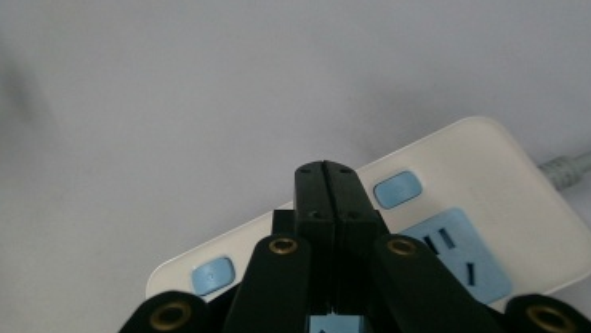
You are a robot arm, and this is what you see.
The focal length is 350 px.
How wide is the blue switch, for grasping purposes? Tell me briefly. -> The breadth of the blue switch is about 1.2cm.
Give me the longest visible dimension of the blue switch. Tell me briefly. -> The span of the blue switch along its longest direction is 1.8cm.
